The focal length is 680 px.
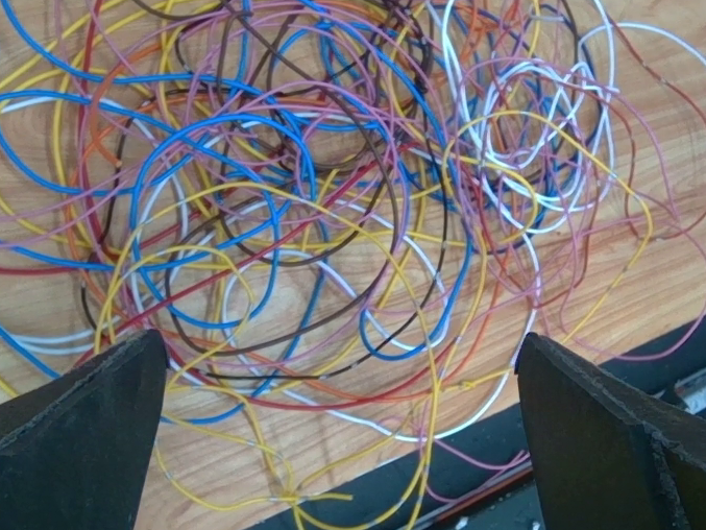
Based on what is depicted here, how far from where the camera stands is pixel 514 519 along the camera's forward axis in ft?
1.05

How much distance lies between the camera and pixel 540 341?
0.14 m

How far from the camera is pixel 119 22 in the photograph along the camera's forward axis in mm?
251

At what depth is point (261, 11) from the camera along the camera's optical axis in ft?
0.90

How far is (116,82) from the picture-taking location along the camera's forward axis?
24.6 centimetres

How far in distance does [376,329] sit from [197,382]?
72 mm

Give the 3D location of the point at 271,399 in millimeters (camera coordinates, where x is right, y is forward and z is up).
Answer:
(-33, 272, -54)

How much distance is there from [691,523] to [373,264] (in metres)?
0.22

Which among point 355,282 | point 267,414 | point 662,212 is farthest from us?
point 662,212

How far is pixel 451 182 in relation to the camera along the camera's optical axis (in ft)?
1.00

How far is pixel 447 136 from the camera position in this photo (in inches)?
11.30

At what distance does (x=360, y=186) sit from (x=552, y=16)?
151 millimetres

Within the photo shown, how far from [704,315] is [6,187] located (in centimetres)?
36.8

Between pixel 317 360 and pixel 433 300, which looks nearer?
pixel 317 360

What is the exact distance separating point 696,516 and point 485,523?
0.846 feet

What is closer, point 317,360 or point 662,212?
point 317,360

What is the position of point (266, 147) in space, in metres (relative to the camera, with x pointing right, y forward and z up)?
(-0.034, 0.268, 0.046)

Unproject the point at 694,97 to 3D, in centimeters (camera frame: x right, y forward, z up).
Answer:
(20.1, 40.1, 9.9)

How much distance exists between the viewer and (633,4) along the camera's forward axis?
382 mm

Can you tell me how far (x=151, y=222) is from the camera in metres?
0.25

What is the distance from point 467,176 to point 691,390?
0.645 feet

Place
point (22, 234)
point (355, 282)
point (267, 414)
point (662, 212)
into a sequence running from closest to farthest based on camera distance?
point (22, 234) → point (267, 414) → point (355, 282) → point (662, 212)

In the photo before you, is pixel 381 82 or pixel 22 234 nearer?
pixel 22 234
